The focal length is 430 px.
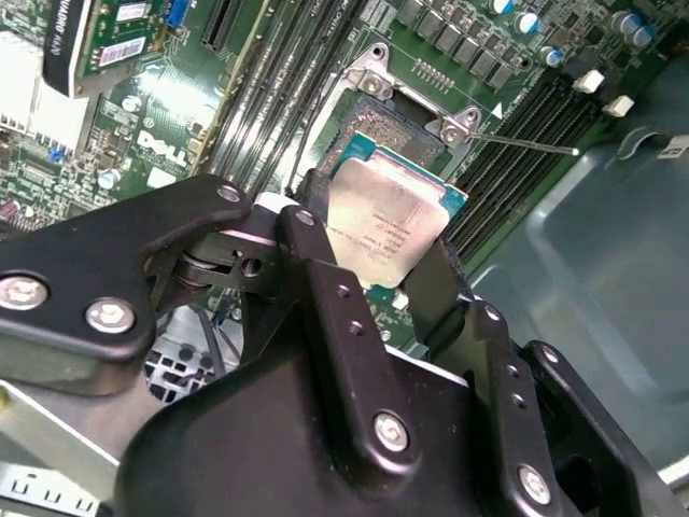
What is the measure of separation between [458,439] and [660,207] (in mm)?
155

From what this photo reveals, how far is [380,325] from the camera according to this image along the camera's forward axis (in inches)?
11.41

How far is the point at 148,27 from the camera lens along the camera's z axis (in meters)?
0.167

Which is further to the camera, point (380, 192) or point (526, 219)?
point (526, 219)

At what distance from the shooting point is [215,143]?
21.9 centimetres

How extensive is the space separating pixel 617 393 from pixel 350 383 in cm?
13.4

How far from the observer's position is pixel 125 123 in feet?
0.711

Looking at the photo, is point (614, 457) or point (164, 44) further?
point (164, 44)

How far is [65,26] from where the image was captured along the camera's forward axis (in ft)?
0.429

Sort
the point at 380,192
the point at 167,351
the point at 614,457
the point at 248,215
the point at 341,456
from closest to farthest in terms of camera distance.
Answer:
the point at 341,456
the point at 614,457
the point at 248,215
the point at 380,192
the point at 167,351

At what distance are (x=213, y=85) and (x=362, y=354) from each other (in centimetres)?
17.9

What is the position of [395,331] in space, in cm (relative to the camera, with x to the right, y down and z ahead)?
(3.6, 5.1, 29.3)

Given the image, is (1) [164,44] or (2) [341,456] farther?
(1) [164,44]

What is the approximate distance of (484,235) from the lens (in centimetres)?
24.8

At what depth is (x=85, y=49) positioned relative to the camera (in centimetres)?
13.4

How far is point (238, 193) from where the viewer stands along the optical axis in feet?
0.354

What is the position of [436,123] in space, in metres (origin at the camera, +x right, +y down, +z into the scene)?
(0.047, -0.066, 0.212)

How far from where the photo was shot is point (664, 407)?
135 millimetres

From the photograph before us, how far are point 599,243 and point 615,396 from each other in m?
0.072

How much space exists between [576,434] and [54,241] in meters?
0.111

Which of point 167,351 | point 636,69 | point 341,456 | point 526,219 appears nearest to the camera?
point 341,456

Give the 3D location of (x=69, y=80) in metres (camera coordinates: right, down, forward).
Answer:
(-0.091, -0.059, 0.141)

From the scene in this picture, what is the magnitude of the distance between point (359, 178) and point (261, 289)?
5.2cm
